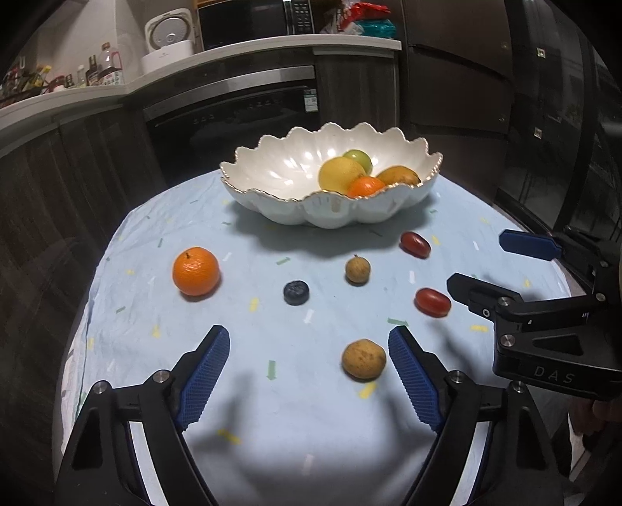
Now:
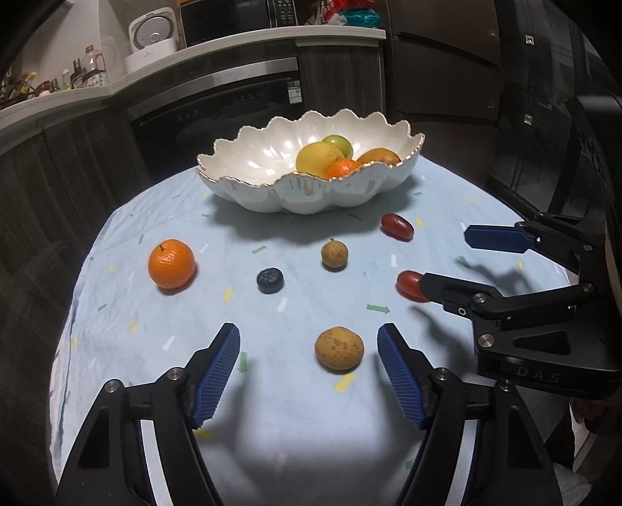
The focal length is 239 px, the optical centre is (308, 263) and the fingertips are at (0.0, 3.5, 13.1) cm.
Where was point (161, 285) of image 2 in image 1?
[186, 292]
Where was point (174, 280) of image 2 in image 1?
[199, 288]
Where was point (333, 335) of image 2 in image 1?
[361, 347]
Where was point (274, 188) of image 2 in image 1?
[303, 204]
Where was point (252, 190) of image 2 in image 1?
[279, 203]
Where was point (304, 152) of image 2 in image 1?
[327, 167]
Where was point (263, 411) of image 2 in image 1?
[290, 416]
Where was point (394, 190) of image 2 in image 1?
[412, 208]
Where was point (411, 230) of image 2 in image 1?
[428, 248]
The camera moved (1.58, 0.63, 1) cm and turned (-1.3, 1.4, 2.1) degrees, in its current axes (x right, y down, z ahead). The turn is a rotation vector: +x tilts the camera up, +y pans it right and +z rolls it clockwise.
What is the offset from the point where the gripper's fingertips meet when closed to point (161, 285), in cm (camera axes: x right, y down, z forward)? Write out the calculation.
Same point in image 1: (186, 292)
Lens distortion: too large to triangulate
Depth by eye: about 18.3 cm
Right of the camera: about -13.0 cm
Down from the camera: about 1.9 cm
Offset = (right, down, depth) - fingertips = (-13.0, 1.9, 18.3) - (0.0, 3.5, 13.1) = (-13.0, -1.6, 5.2) cm
Is that point where the fingertips would close? no
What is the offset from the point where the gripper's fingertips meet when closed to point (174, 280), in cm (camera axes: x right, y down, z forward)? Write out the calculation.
Same point in image 1: (199, 288)
Lens distortion: too large to triangulate
Depth by eye: about 18.4 cm
Right of the camera: about -11.6 cm
Down from the camera: about 1.4 cm
Offset = (right, down, depth) - fingertips = (-11.6, 1.4, 18.4) - (0.0, 3.5, 13.1) = (-11.6, -2.1, 5.3) cm
Is that point where the fingertips would close? no
